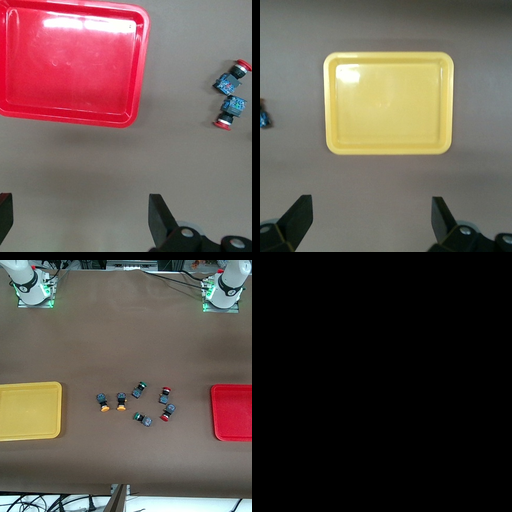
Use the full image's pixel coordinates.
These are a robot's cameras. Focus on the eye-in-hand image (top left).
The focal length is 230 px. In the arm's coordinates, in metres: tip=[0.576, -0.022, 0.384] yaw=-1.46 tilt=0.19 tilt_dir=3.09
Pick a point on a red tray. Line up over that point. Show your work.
Red tray: at (69, 1)
Spot straight below the gripper: (96, 92)
Gap right in the image: about -0.050 m
Gap up in the image: about 0.193 m
Image right, in the arm's axes = (cos(yaw), sin(yaw)) = (cos(-1.46), sin(-1.46)) = (0.111, -0.994)
Image up, in the arm's axes = (-sin(yaw), cos(yaw)) = (0.994, 0.111)
Move = gap right * image right + gap up * image up = -0.050 * (0.111, -0.994) + 0.193 * (0.994, 0.111) = (0.186, 0.071) m
Goal = tip + move = (0.576, -0.022) + (0.186, 0.071) = (0.762, 0.049) m
Length of the move = sqrt(0.186^2 + 0.071^2) = 0.199 m
Lined up to begin with (within 0.02 m)? 0.199 >= 0.02, so no
